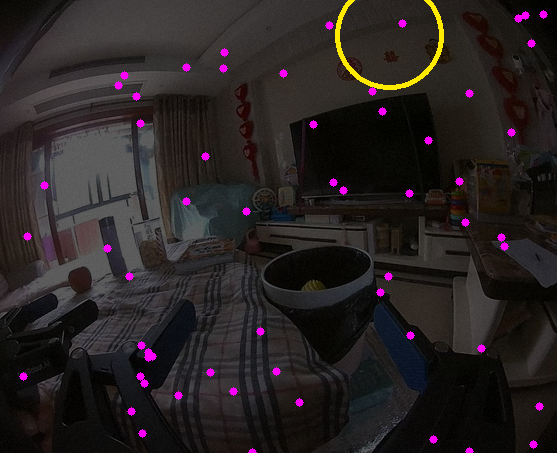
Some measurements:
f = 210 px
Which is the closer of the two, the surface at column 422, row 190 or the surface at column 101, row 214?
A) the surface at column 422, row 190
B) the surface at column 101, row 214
A) the surface at column 422, row 190
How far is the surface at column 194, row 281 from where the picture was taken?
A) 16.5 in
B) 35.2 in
A) 16.5 in
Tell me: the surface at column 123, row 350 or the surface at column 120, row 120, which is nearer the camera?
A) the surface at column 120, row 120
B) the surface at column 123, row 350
B) the surface at column 123, row 350
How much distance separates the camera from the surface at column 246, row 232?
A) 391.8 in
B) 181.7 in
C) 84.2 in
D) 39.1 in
C) 84.2 in
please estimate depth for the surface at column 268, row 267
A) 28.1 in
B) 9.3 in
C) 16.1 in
C) 16.1 in
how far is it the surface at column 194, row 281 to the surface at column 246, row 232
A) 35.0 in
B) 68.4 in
B) 68.4 in
